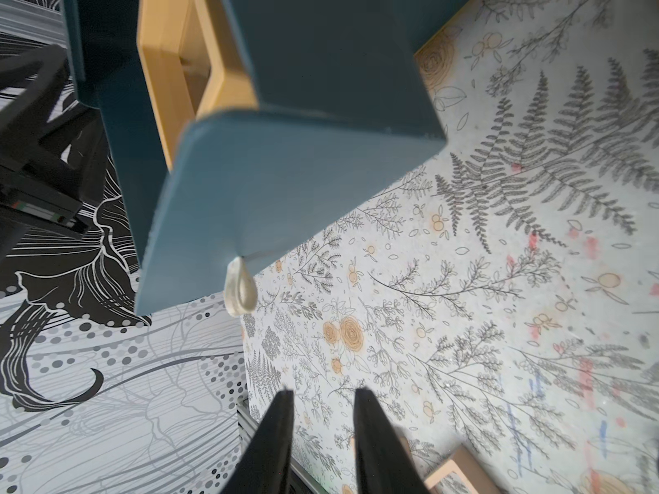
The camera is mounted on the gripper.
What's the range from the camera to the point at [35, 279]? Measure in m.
Approx. 0.450 meters.

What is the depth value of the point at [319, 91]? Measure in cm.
Approx. 4.7 centimeters.

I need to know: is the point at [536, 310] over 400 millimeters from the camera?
Nope.

